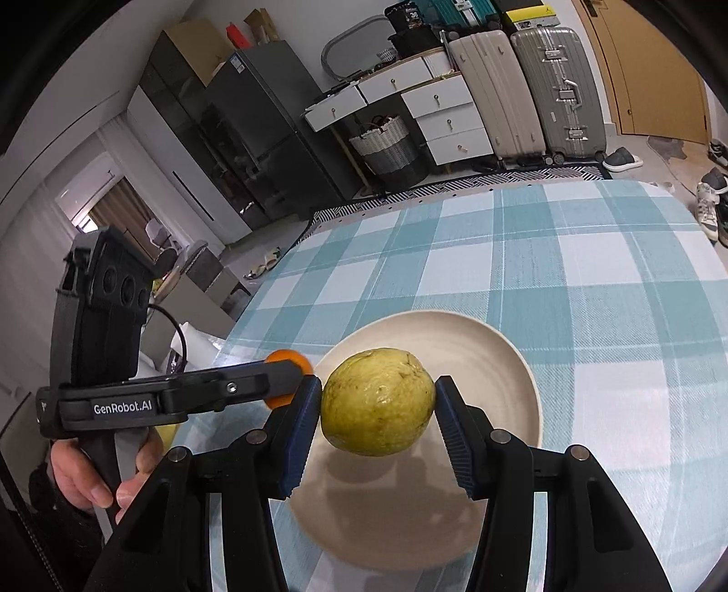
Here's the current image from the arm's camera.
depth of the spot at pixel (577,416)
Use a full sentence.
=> Along the camera's viewing axis, the spot at pixel (577,416) is 5.7 inches out.
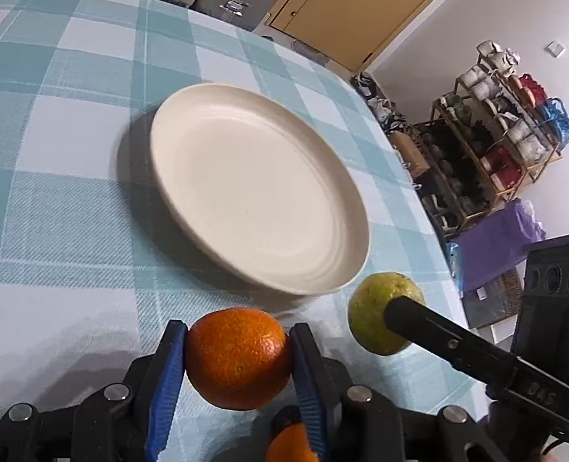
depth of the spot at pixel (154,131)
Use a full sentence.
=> Along the camera's viewing axis, the spot at pixel (154,131) is 8.1 inches out.
